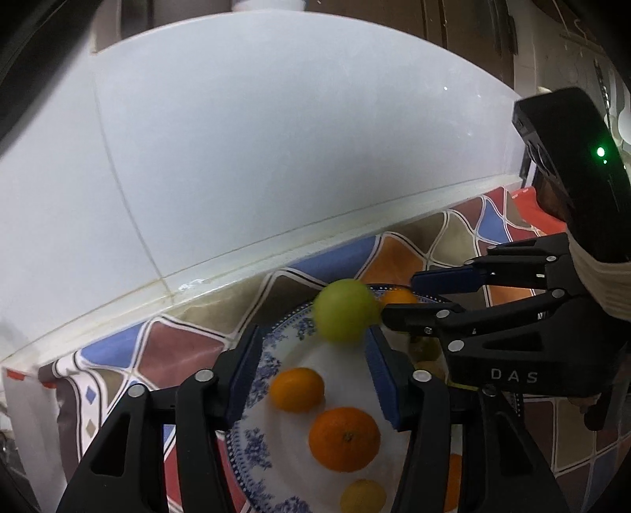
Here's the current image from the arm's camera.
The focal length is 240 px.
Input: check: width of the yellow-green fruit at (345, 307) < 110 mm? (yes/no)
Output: Yes
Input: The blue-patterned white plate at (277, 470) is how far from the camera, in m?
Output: 0.109
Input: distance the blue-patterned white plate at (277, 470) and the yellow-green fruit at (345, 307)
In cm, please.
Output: 11.7
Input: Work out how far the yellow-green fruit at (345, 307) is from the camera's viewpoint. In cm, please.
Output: 15.1
